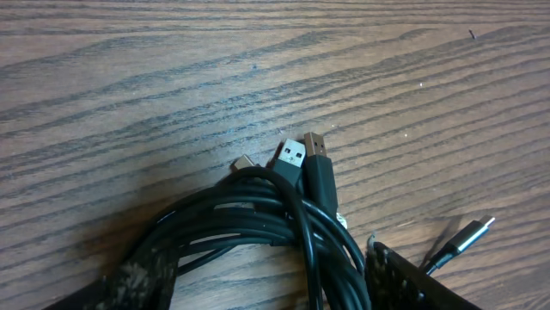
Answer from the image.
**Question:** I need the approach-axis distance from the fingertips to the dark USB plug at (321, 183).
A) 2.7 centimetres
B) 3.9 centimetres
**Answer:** B) 3.9 centimetres

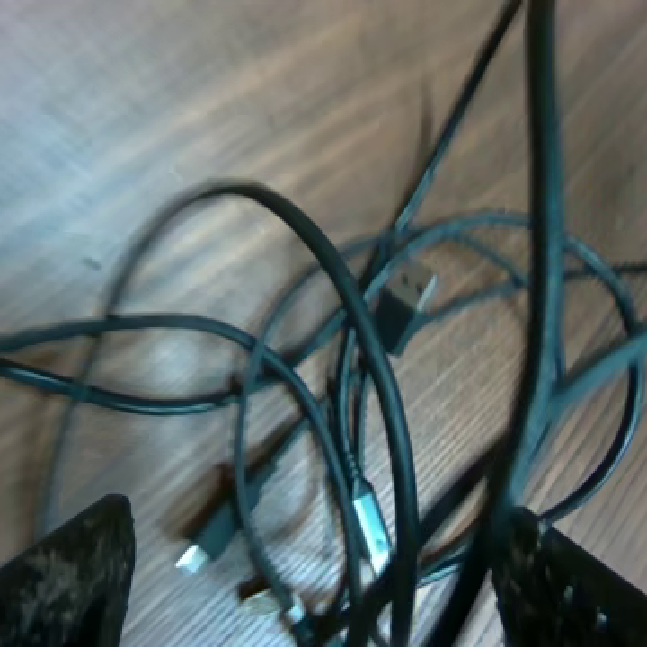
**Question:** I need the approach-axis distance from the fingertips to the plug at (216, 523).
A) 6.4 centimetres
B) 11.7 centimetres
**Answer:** A) 6.4 centimetres

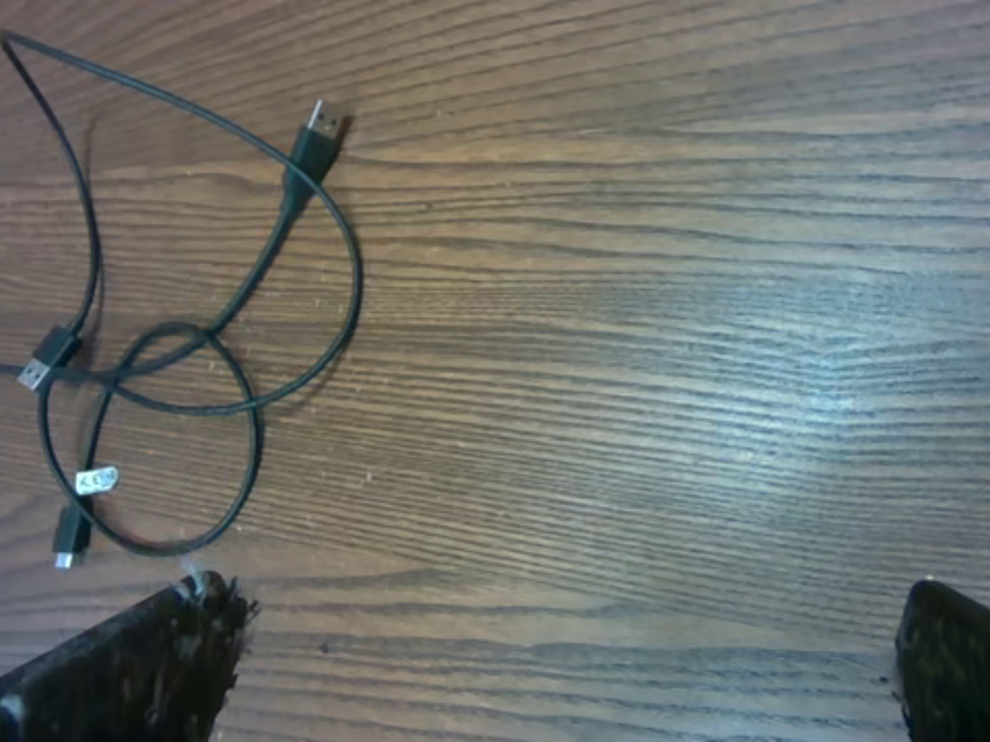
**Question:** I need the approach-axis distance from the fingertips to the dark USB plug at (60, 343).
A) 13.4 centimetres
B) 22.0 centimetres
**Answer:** B) 22.0 centimetres

